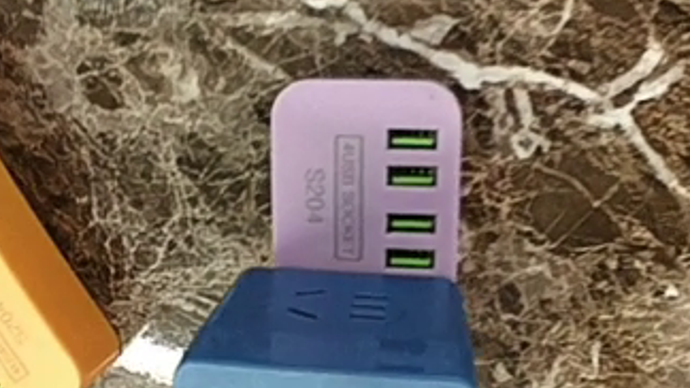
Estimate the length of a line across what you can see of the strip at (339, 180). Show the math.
True size ≈ 4.9 cm
Edges: (271, 180), (461, 180)
Size in pixels = 461 - 271 = 190 px
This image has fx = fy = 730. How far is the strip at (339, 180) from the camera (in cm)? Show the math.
Distance from the camera = focal length · true size / size in pixels = 730 · 4.9 / 190 = 18.8 cm
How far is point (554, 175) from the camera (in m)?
0.212
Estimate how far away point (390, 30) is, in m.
0.207
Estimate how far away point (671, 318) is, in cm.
21.7
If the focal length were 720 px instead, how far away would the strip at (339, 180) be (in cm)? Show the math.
Distance from the camera = focal length · true size / size in pixels = 720 · 4.9 / 190 = 18.6 cm
